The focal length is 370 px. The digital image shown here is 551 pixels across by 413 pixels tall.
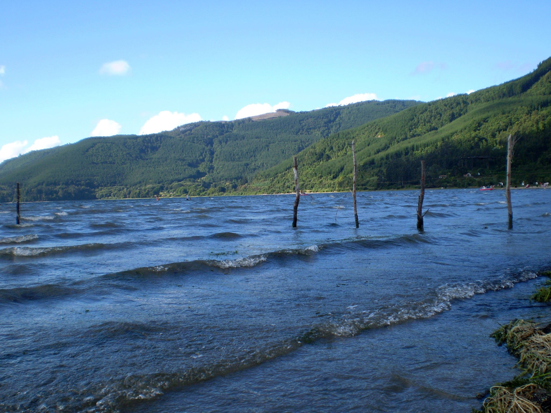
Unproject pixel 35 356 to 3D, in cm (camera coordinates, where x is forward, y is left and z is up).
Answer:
(611, 393, -246)

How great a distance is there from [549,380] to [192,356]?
15.4ft

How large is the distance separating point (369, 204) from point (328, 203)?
8.68 meters

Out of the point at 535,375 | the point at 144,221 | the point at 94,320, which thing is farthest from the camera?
the point at 144,221

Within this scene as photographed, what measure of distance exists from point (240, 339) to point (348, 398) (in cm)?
250

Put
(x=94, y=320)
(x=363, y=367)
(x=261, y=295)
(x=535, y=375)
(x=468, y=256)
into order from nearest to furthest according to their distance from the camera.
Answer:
1. (x=535, y=375)
2. (x=363, y=367)
3. (x=94, y=320)
4. (x=261, y=295)
5. (x=468, y=256)

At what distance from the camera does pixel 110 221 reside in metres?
35.9

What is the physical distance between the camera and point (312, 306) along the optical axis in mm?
8406

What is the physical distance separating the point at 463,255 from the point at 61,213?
2182 inches

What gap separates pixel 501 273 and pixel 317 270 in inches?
223

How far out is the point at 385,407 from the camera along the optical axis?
4.37 metres

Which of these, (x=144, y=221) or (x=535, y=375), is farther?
(x=144, y=221)

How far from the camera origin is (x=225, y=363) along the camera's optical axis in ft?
18.6

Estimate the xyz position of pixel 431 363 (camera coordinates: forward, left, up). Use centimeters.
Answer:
(548, -228, -230)

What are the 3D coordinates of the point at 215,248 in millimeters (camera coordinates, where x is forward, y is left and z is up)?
(18438, 2953, -2091)

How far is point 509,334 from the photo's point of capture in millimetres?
5941

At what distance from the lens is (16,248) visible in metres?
18.0

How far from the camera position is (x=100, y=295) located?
10148 mm

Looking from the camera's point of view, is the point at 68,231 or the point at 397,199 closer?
the point at 68,231

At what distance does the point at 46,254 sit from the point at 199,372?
49.3 ft

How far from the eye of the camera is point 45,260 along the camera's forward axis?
52.0ft

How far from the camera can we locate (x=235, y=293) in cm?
997

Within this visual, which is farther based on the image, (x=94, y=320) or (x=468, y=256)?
(x=468, y=256)
